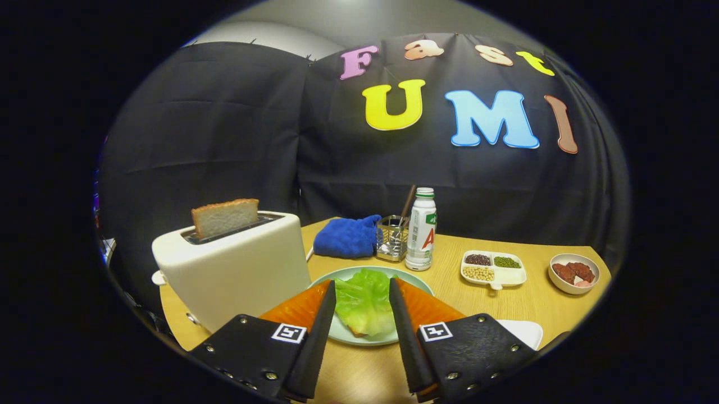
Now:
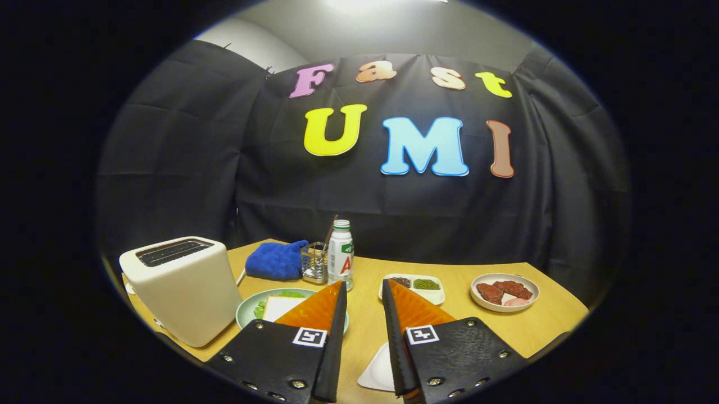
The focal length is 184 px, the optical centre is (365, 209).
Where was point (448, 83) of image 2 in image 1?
[497, 60]
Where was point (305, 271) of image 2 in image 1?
[380, 247]
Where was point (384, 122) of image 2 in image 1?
[446, 95]
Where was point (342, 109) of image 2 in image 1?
[400, 84]
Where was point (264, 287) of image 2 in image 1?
[335, 265]
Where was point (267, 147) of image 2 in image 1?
[327, 127]
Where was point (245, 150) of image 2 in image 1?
[303, 131]
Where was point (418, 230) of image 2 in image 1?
[494, 206]
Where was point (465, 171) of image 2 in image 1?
[536, 144]
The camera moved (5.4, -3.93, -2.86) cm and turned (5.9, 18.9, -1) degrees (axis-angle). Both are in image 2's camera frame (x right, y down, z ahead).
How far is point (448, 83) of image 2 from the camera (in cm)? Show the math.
Same point in image 1: (497, 60)
Lens distortion: too large to triangulate
Estimated depth ~ 63.3 cm
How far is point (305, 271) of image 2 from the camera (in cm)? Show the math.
Same point in image 1: (380, 247)
Lens distortion: too large to triangulate
Estimated depth ~ 46.5 cm
